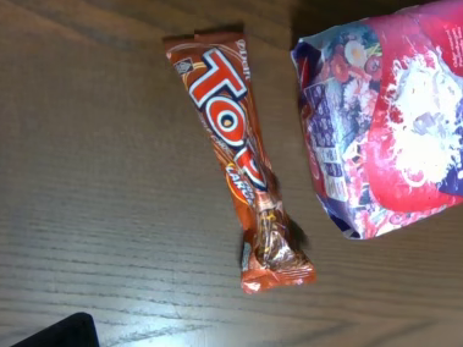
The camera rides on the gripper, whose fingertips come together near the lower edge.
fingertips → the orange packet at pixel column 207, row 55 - 0.187 metres.
